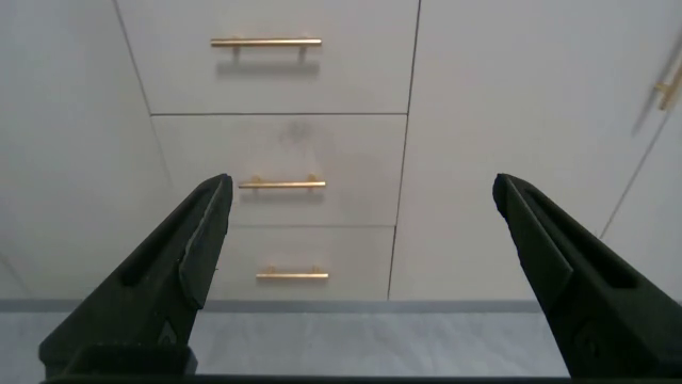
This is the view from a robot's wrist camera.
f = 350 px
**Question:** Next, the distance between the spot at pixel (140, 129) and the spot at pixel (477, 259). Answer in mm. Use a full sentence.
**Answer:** The Euclidean distance from the spot at pixel (140, 129) to the spot at pixel (477, 259) measures 726 millimetres.

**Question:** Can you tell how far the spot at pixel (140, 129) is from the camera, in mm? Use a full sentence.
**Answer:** From where the picture was taken, the spot at pixel (140, 129) is about 580 millimetres away.

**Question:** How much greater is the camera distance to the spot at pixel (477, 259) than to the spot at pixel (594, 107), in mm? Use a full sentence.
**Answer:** The distance from the camera to the spot at pixel (477, 259) minus the distance to the spot at pixel (594, 107) comes out to 205 millimetres.

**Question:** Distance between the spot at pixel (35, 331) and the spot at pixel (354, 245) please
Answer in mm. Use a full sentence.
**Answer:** Taking depth into account, the spot at pixel (35, 331) and the spot at pixel (354, 245) are 835 millimetres apart.

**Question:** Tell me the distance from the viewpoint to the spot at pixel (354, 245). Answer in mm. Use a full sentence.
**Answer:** The camera sees the spot at pixel (354, 245) at a depth of 738 millimetres.

